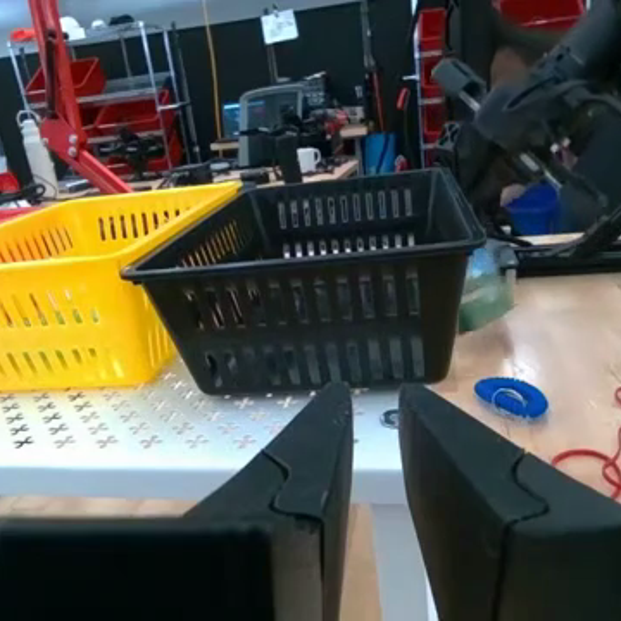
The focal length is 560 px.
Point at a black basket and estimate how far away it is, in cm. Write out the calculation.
Position in the image: (304, 287)
Endpoints: (156, 306), (464, 272)
Span in pixels = √((464 - 156)² + (306 - 272)²) = 310 px
Real span ≈ 10.3 cm
Depth = focal length · real span / span in pixels = 560 · 10.3 / 310 = 18.6 cm
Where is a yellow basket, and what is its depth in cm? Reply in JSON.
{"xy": [23, 318], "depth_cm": 20.9}
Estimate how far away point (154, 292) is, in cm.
18.8
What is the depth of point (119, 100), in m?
3.878
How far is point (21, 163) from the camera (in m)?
2.672
